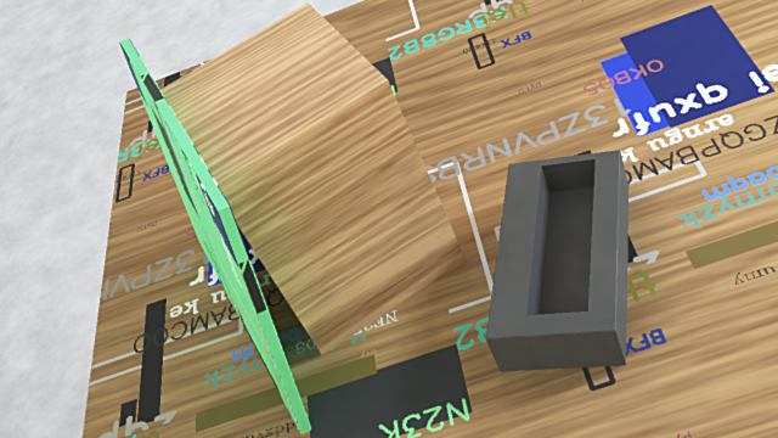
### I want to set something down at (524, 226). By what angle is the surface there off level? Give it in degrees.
approx. 0°

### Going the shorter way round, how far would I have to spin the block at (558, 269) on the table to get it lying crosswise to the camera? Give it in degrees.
approx. 79°

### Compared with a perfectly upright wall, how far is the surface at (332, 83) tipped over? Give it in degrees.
approx. 90°

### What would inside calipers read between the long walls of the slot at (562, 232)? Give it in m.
approx. 0.028 metres

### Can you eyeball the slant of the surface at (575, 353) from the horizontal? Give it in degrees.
approx. 90°

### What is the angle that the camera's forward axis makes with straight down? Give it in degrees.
approx. 49°

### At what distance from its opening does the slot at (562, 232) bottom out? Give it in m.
approx. 0.020 metres

